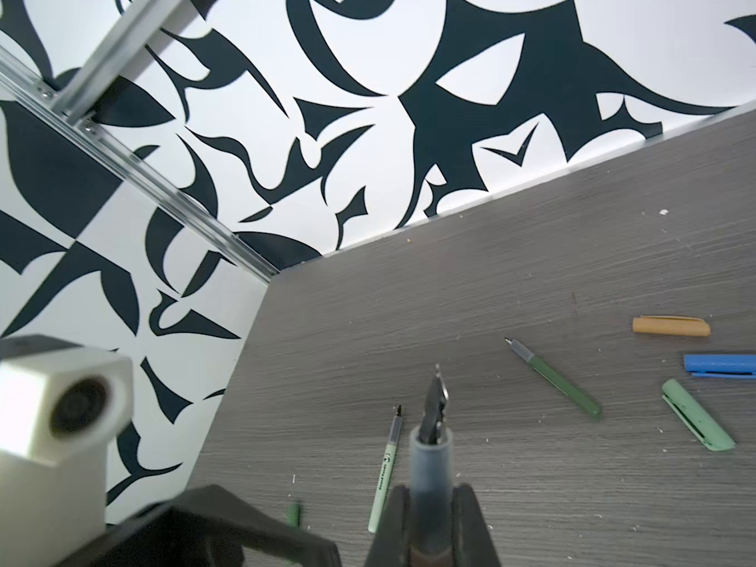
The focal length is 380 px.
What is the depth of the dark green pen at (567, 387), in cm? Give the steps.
True size ≈ 12.2 cm
Opposite edges: (504, 338), (602, 415)
Apparent size = √((602 - 504)² + (415 - 338)²) = 125 px
Depth = focal length · true size / apparent size = 380 · 12.2 / 125 = 37.1 cm
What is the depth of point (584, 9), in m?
0.41
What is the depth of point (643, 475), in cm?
29.6
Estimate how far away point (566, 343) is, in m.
0.39
